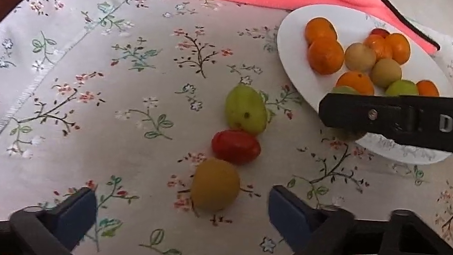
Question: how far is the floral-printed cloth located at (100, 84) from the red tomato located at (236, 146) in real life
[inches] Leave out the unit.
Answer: 4.4

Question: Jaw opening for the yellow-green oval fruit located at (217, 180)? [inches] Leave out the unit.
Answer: 1.1

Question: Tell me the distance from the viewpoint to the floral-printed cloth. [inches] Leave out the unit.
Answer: 9.6

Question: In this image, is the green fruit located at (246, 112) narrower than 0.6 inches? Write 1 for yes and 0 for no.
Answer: 0

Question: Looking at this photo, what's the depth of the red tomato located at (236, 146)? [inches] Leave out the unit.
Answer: 8.0

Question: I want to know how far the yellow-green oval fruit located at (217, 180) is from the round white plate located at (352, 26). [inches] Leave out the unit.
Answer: 10.2

